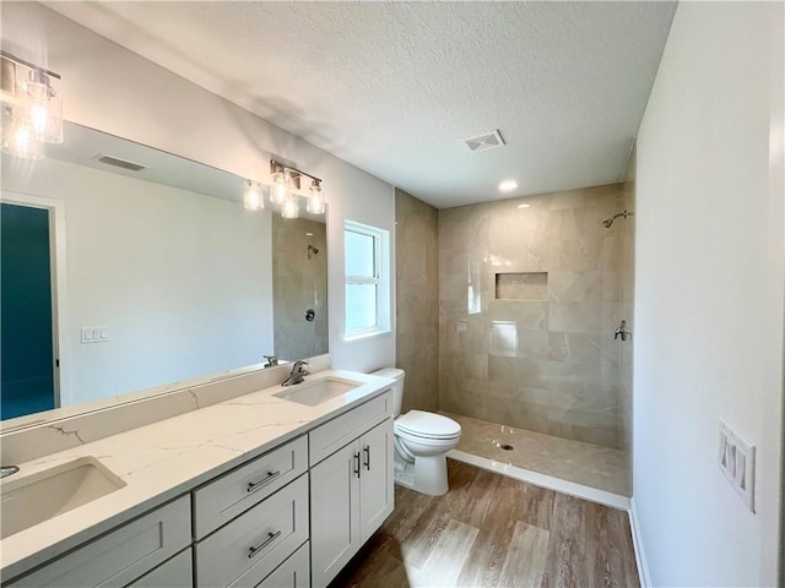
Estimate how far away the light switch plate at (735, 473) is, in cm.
57.3
